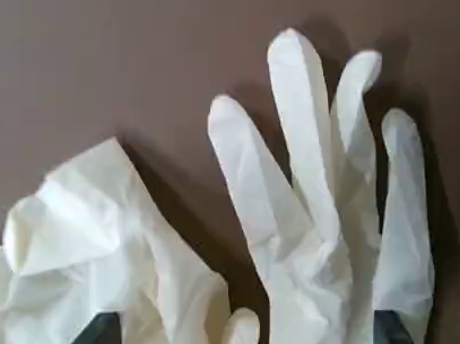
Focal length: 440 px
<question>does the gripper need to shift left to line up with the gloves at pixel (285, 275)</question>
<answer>no</answer>
